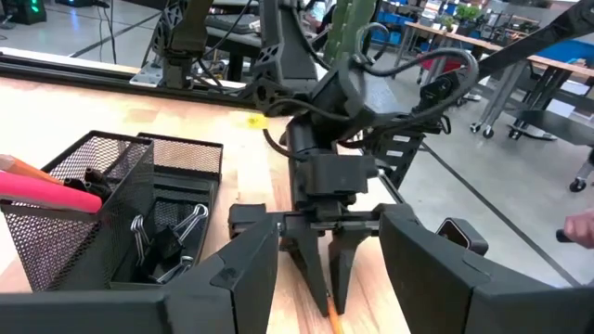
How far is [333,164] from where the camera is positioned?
0.253m

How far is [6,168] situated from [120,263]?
12.1 centimetres

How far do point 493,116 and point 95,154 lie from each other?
420.2cm

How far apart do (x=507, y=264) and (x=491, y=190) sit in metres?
0.942

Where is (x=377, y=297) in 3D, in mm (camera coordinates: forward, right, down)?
(292, 76, 124)

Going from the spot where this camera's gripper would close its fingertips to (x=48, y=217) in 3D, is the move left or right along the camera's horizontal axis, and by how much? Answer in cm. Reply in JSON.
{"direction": "left", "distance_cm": 15.5}

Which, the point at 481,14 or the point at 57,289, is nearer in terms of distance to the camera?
the point at 57,289

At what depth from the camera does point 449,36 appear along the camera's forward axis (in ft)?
13.033

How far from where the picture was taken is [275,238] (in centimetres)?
9.3

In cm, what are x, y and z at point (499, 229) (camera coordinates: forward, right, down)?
(199.0, 133.8, 39.9)

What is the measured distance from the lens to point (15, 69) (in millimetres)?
531

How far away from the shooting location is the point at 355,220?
290 mm

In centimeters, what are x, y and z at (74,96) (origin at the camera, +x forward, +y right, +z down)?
(52.1, -39.4, -12.8)

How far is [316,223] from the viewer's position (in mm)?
279

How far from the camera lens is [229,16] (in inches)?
45.80

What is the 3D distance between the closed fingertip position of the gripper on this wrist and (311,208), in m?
0.169

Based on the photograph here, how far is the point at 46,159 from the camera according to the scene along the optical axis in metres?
0.366

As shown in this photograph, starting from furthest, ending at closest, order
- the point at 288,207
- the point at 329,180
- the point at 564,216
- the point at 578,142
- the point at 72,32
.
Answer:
1. the point at 72,32
2. the point at 578,142
3. the point at 564,216
4. the point at 288,207
5. the point at 329,180

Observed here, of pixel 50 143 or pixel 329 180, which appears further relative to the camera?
pixel 50 143

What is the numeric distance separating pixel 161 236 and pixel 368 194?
29.1 cm

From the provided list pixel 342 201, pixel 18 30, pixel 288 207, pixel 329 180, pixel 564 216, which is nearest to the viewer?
pixel 329 180

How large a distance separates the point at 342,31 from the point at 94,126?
1.395 feet

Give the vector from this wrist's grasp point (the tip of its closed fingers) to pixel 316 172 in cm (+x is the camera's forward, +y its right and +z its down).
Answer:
(14.2, 0.4, -1.7)

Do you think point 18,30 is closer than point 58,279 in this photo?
No

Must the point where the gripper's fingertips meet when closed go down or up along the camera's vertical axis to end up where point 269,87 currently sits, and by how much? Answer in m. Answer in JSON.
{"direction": "up", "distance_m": 0.107}

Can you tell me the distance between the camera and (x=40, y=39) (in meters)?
3.330

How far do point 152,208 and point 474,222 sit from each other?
86.13 inches
